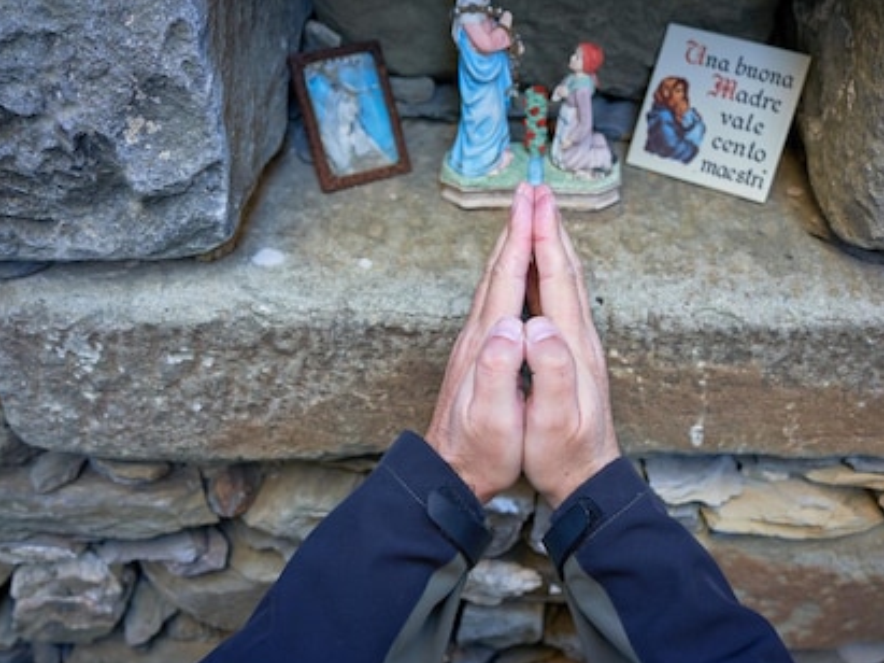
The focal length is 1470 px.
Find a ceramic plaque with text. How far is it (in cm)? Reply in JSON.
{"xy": [717, 110], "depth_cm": 123.4}
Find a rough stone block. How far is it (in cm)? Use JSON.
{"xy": [661, 313], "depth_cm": 111.3}
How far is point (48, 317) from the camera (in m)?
1.095
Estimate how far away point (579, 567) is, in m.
1.014
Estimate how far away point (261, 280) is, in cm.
112.0
